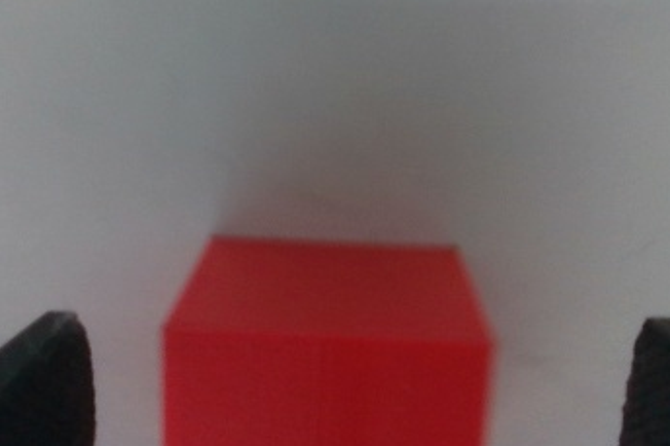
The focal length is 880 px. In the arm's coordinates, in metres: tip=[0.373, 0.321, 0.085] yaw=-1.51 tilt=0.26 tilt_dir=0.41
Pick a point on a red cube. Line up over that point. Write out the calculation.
Red cube: pixel (326, 361)
Going straight down, the gripper lands at: (364, 324)
Offset right in the picture ≈ -0.005 m
Offset up in the picture ≈ -0.007 m
Picture right, in the arm's axes = (cos(yaw), sin(yaw)) = (cos(-1.51), sin(-1.51)) = (0.061, -0.998)
Picture up, in the arm's axes = (-sin(yaw), cos(yaw)) = (0.998, 0.061)
Move = offset right × picture right + offset up × picture up = -0.005 × (0.061, -0.998) + (-0.007) × (0.998, 0.061) = (-0.007, 0.005) m
Target = tip + move = (0.373, 0.321) + (-0.007, 0.005) = (0.366, 0.326) m
Distance to move = √((-0.007)² + 0.005²) = 0.009 m
Lined up to begin with (within 0.02 m)? 0.009 < 0.02, so yes
